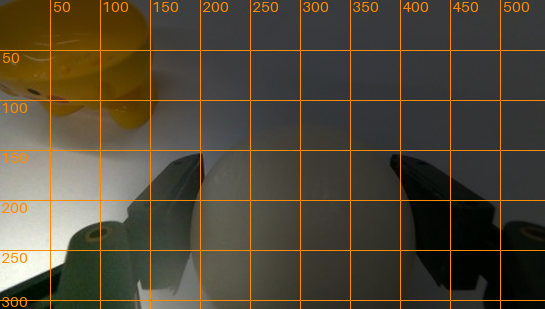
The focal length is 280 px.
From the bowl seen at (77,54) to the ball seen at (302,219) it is 21 cm.
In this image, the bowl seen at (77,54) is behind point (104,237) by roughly 13 cm.
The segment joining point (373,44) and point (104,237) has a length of 21 cm.
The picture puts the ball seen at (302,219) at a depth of 7 cm.
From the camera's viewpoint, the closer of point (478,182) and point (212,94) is point (478,182).
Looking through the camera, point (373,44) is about 21 cm away.
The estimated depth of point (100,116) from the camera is 20 cm.
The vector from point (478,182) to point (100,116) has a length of 24 cm.
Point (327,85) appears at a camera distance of 19 cm.
